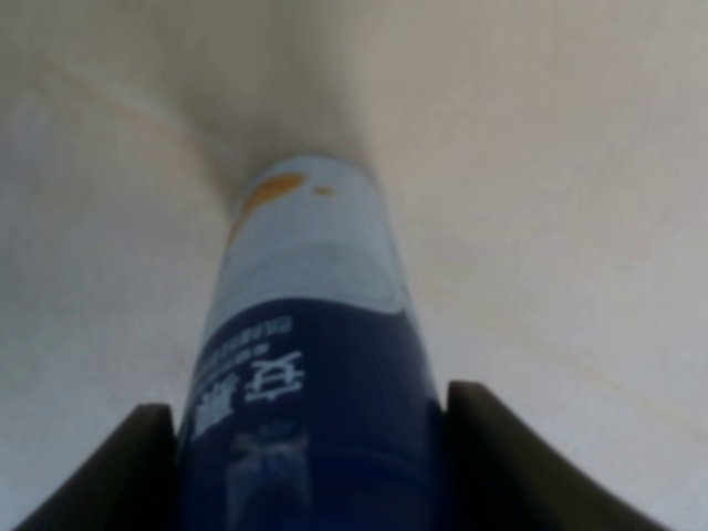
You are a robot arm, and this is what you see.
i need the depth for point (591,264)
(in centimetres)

24.1 cm.

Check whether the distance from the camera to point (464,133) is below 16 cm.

No.

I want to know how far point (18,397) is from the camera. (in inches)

Somewhere near 10.0 in.

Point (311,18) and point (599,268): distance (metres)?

The distance is about 0.130 m.

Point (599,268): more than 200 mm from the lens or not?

Yes.

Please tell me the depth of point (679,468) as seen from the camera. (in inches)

It's 11.2 in away.

